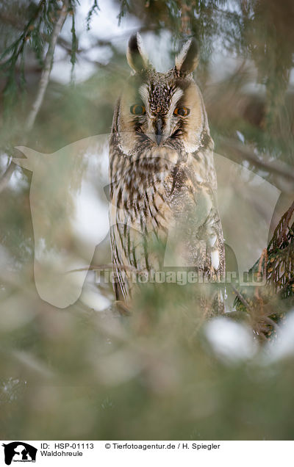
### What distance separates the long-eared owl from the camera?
Approximately 0.561 meters

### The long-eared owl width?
Approximately 0.102 meters

